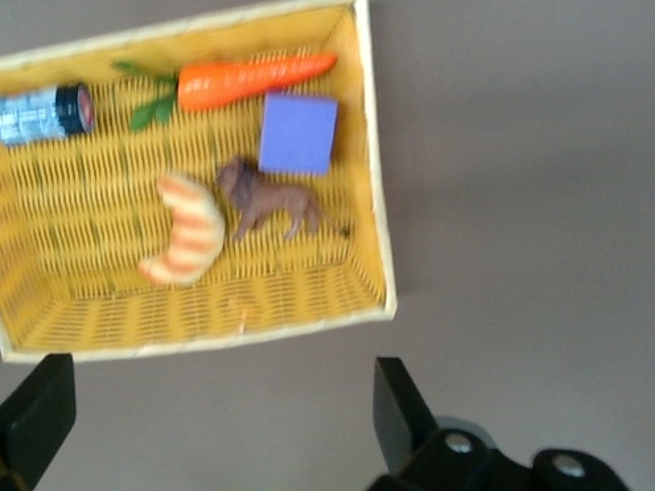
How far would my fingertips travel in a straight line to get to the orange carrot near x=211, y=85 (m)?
Something like 0.321 m.
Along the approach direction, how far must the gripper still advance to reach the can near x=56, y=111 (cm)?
Looks like 28.9 cm.
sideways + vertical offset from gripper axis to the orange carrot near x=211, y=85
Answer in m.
You'd move 0.031 m to the left and 0.111 m up.
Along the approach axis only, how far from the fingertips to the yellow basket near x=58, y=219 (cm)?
Approximately 36.0 cm.
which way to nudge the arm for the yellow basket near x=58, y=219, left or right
From what I can see, left.
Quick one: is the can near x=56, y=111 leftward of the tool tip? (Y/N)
Y
